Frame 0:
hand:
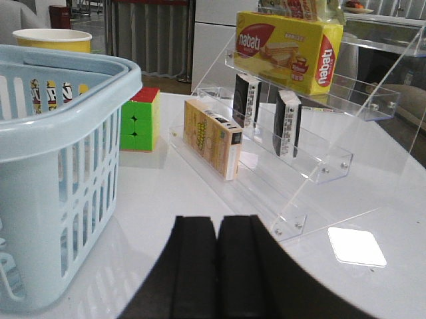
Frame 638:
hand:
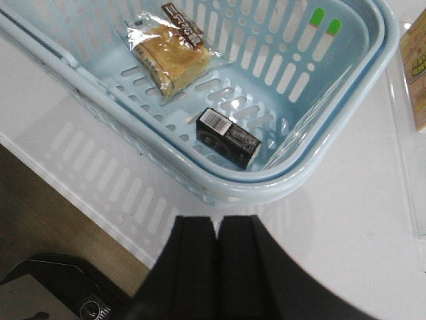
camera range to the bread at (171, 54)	39.9 cm
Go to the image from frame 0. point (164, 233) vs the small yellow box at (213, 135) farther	The small yellow box at (213, 135)
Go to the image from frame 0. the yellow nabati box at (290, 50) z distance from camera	46.0 cm
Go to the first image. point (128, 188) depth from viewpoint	46.7 cm
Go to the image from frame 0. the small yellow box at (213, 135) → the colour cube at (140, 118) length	13.0 cm
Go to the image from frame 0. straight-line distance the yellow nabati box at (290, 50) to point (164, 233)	29.9 cm
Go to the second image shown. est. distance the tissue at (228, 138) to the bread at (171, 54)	13.1 cm
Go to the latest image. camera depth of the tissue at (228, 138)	35.3 cm
